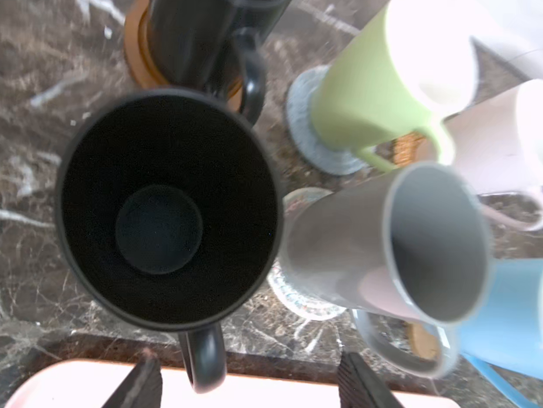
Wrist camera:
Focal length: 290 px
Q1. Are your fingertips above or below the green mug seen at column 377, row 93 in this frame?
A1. Below

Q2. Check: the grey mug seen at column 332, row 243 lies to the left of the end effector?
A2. No

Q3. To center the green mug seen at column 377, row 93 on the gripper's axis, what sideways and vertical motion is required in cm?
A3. 8.7 right, 6.2 up

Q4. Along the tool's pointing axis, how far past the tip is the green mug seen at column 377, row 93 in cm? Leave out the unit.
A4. 14.5

